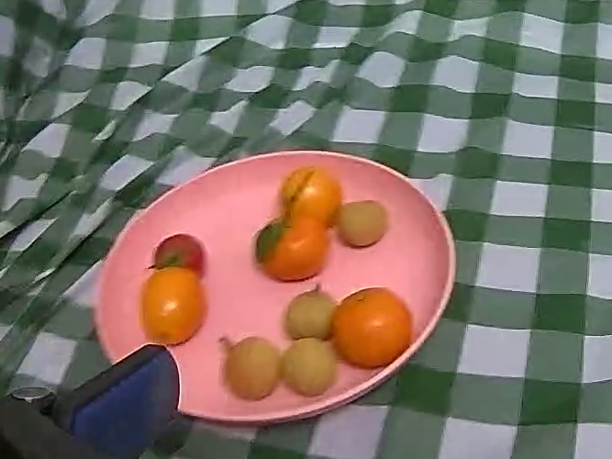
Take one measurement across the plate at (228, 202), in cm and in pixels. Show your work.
True size: about 19.7 cm
Edge pixels: (102, 345), (448, 230)
Size in the image = sqrt((448 - 102)^2 + (345 - 230)^2) = 365 px
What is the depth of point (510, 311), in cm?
35.5
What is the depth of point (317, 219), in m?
0.377
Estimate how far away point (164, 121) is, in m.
0.507
